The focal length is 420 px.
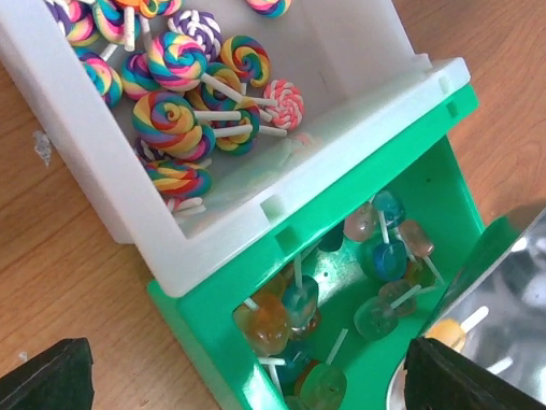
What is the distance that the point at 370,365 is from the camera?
214 millimetres

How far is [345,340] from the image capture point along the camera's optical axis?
21.9 cm

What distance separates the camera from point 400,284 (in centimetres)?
23.8

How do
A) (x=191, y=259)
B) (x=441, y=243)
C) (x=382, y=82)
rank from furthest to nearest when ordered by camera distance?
(x=441, y=243) > (x=382, y=82) > (x=191, y=259)

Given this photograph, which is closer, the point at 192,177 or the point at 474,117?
the point at 192,177

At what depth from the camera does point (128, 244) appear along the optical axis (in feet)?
0.551

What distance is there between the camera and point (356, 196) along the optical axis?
0.132 meters

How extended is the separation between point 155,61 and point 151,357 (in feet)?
0.393

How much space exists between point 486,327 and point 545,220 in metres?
0.045

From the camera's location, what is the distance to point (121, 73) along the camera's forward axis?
167 millimetres

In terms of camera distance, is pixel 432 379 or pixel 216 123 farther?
pixel 216 123

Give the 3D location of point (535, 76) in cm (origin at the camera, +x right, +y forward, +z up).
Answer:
(21.5, 35.8, 10.5)

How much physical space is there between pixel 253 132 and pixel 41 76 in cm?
11.3

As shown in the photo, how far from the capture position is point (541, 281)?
16.2cm

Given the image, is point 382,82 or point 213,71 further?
point 382,82

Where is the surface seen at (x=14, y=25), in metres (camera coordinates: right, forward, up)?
(-0.054, 0.084, 0.037)

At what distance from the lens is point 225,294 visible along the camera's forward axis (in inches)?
4.16

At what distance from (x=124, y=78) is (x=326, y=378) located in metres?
0.159

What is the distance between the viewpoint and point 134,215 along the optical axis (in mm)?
94

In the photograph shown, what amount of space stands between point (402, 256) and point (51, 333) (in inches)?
7.05

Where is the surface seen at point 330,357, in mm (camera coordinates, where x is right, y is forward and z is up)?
(28, 207, -75)

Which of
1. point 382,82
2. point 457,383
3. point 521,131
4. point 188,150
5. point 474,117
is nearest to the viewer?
point 457,383

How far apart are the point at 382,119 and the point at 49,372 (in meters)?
0.116
